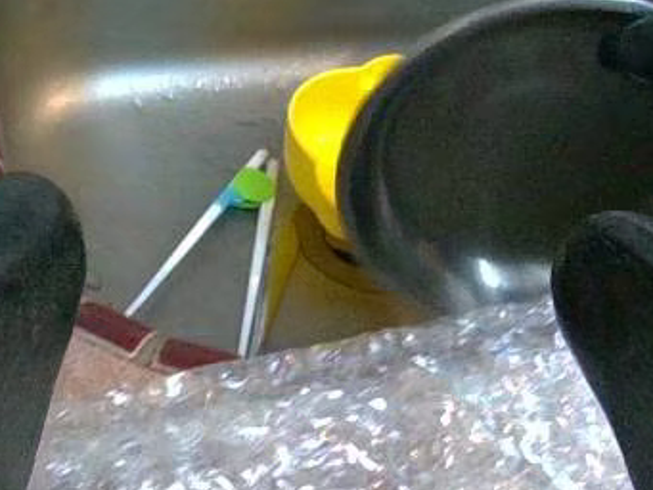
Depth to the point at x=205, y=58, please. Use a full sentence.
The depth of the point at x=205, y=58 is 45.8 cm.
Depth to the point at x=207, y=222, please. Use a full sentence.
The depth of the point at x=207, y=222 is 38.8 cm.
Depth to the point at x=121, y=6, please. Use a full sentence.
The depth of the point at x=121, y=6 is 41.1 cm.
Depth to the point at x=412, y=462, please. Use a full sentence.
The depth of the point at x=412, y=462 is 13.5 cm.
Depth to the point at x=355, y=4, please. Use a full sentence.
The depth of the point at x=355, y=4 is 48.2 cm.
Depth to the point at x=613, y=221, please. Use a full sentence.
The depth of the point at x=613, y=221 is 10.1 cm.
